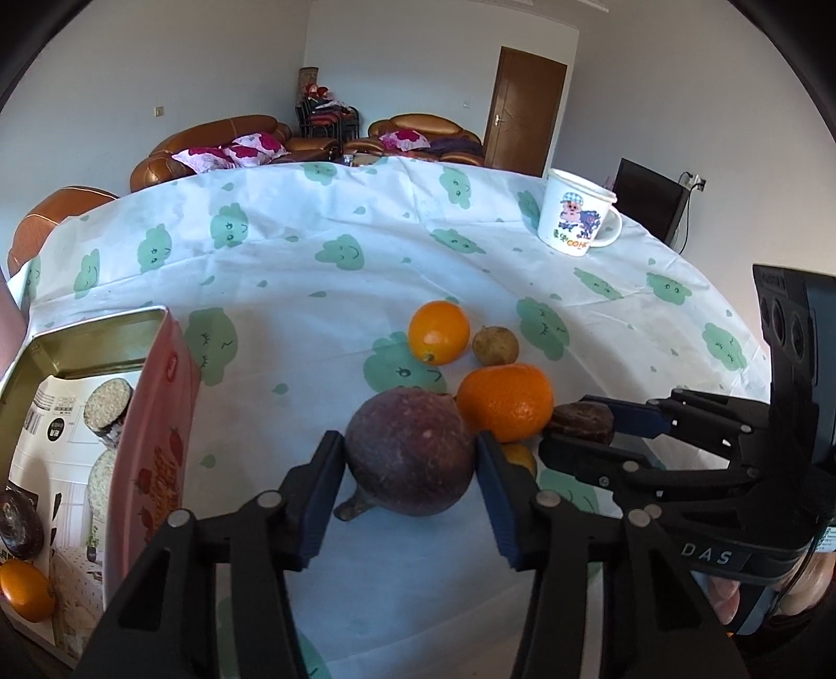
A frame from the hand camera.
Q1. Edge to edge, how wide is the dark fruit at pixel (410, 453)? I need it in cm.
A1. 4.4 centimetres.

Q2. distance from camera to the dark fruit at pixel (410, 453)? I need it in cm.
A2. 9.7 centimetres.

